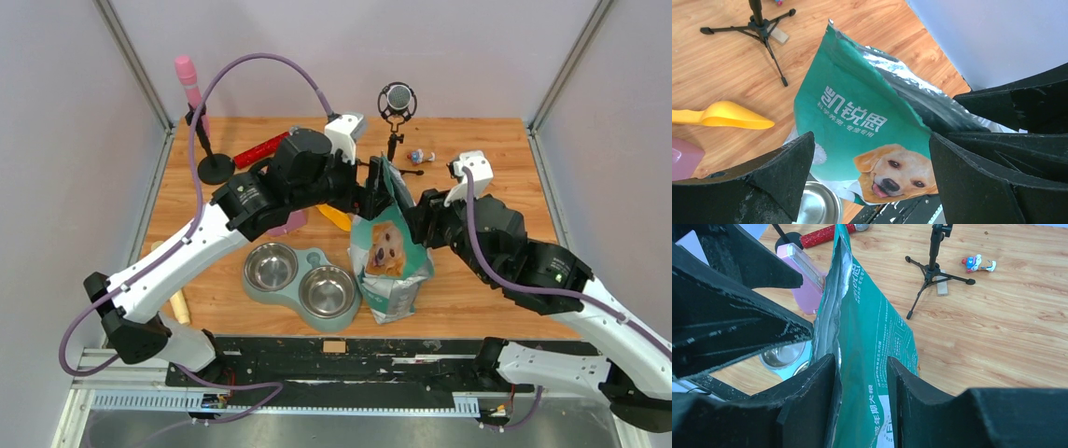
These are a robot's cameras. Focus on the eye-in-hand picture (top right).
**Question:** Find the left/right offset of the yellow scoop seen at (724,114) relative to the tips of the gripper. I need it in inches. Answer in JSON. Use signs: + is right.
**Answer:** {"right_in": -10.4}

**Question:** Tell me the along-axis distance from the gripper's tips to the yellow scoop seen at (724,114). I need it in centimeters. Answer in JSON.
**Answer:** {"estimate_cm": 13.9}

